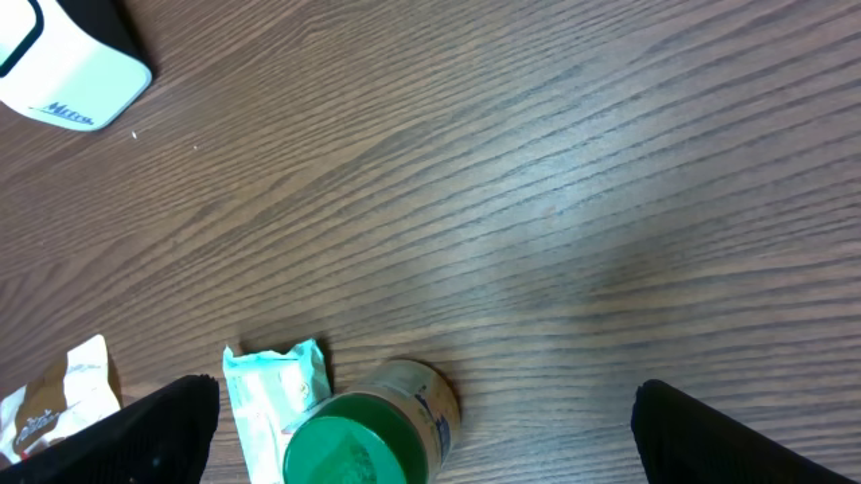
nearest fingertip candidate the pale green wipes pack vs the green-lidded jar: The green-lidded jar
